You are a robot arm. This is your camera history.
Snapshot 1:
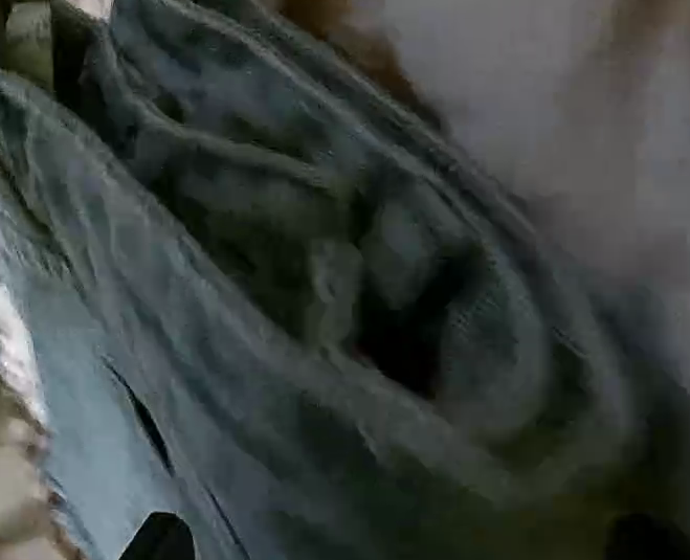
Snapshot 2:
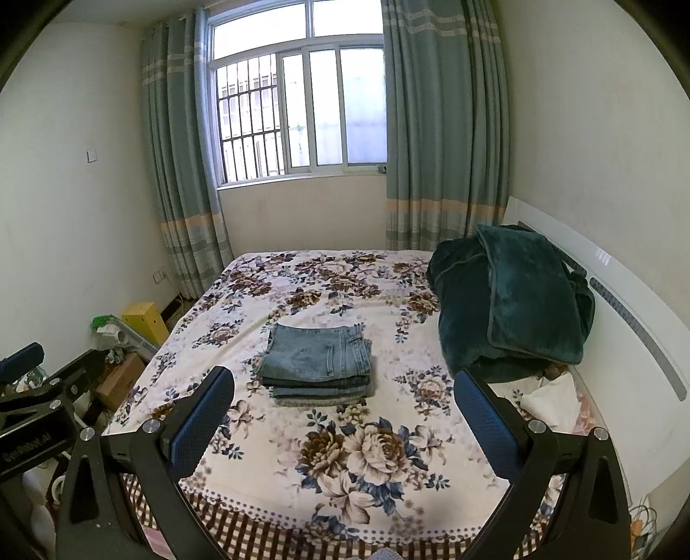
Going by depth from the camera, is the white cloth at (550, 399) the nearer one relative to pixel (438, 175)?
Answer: Yes.
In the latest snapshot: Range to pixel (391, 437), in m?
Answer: 0.696
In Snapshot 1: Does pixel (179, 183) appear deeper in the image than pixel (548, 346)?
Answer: Yes.
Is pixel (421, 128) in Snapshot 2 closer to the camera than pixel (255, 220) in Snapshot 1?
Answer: No.
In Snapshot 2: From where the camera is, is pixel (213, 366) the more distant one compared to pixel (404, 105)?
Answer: No.
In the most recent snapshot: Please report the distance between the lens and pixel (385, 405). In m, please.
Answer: 0.802
